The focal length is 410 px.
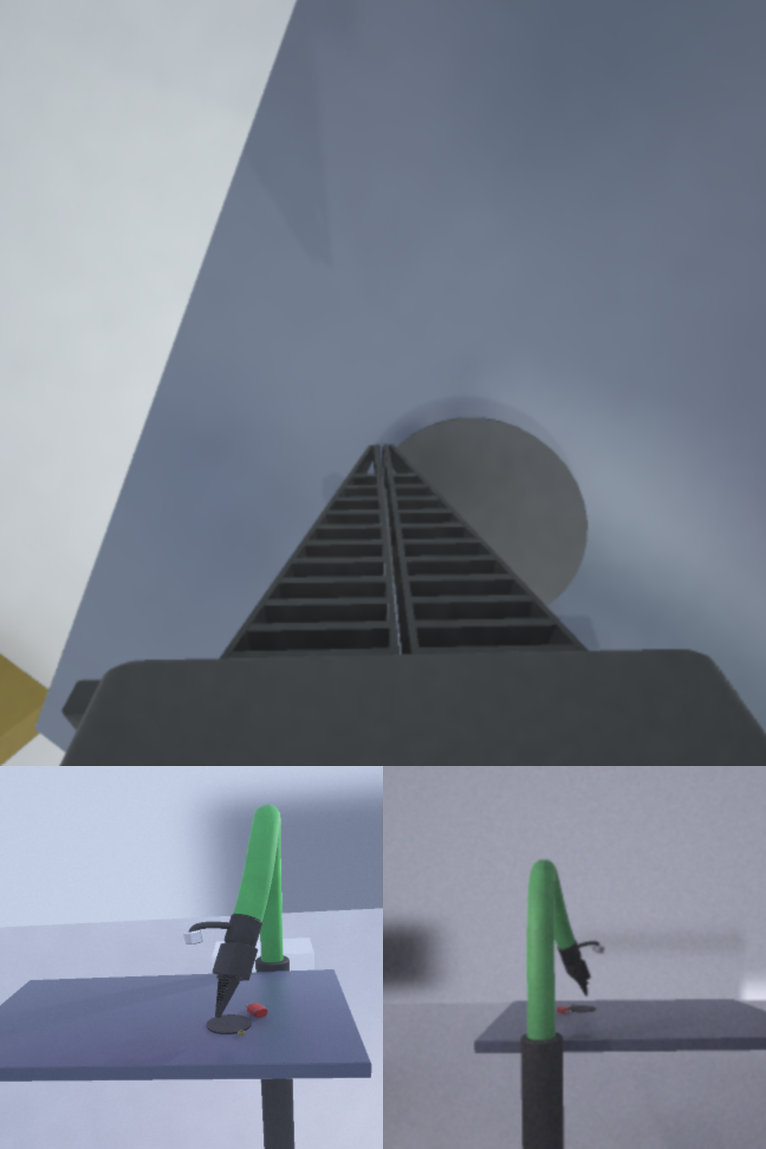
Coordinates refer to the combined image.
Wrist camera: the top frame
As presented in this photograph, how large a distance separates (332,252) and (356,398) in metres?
0.07

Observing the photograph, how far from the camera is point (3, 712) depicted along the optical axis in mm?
1068

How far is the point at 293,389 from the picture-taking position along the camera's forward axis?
192mm

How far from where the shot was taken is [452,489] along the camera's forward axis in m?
0.17

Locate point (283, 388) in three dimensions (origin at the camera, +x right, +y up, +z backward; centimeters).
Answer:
(-4.8, -0.4, -19.3)

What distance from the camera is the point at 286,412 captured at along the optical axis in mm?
193

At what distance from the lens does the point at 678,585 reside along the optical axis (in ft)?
0.53

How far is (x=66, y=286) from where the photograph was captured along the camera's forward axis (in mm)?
1150

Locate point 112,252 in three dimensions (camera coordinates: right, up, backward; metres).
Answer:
(-0.752, 0.355, -1.121)

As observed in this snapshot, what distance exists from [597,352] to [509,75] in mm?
116

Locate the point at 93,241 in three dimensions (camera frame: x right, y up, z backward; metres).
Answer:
(-0.814, 0.388, -1.132)

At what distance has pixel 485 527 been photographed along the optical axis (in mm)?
172

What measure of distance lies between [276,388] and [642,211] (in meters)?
0.17

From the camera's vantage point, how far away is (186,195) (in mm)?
1078

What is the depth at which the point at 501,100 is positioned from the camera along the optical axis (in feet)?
0.58

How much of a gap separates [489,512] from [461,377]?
0.06m
